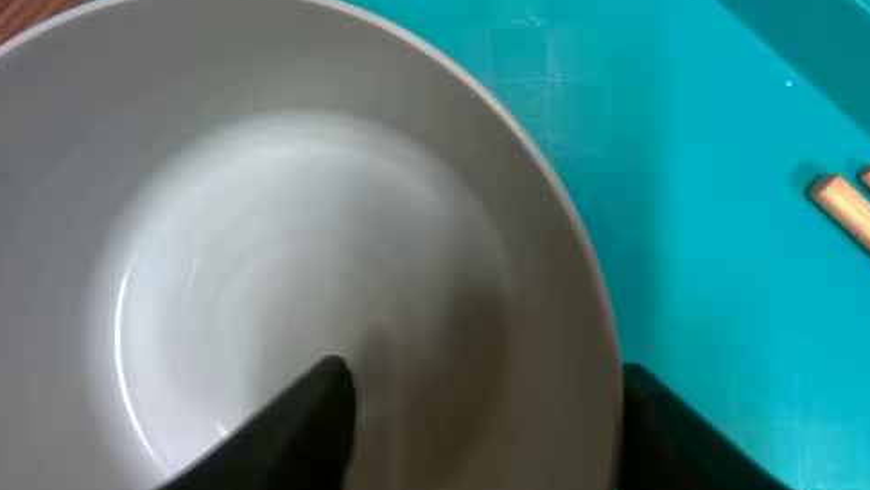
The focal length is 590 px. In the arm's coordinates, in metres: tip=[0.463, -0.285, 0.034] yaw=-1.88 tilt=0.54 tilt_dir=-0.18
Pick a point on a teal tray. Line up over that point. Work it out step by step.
Teal tray: pixel (707, 69)
Spot straight below the gripper: (486, 361)
Error right in the picture: about 0.047 m
Error up in the picture: about 0.062 m
Picture right, in the arm's axes = (cos(yaw), sin(yaw)) = (cos(-1.88), sin(-1.88)) = (-0.304, -0.953)
Picture up, in the arm's axes = (-sin(yaw), cos(yaw)) = (0.953, -0.304)
Move = error right * picture right + error up * picture up = 0.047 * (-0.304, -0.953) + 0.062 * (0.953, -0.304) = (0.045, -0.064) m
Goal = tip + move = (0.463, -0.285) + (0.045, -0.064) = (0.508, -0.349) m
Distance to move = sqrt(0.045^2 + (-0.064)^2) = 0.078 m
Lined up before moving (within 0.02 m)? 0.078 >= 0.02, so no
